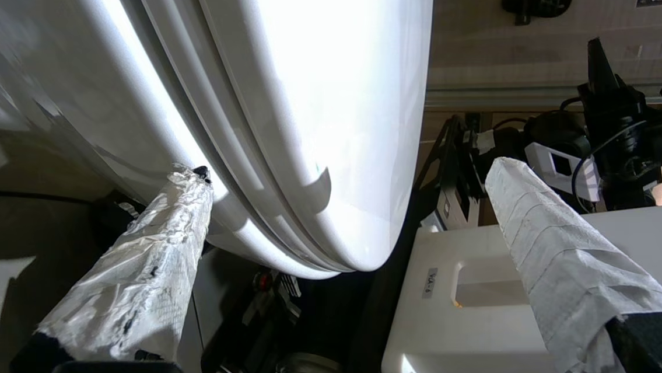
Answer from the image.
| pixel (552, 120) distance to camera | 23 inches |
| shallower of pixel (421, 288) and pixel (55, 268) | Pixel (421, 288) |
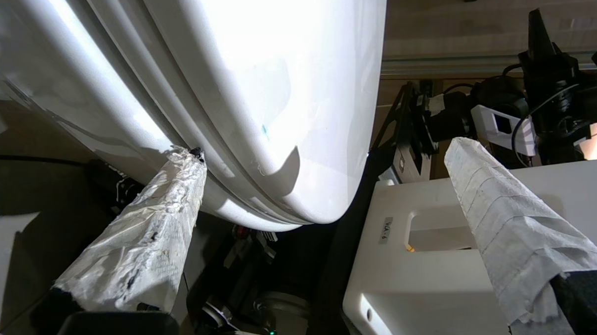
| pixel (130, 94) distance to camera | 4 inches |
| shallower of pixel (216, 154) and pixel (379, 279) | Pixel (216, 154) |
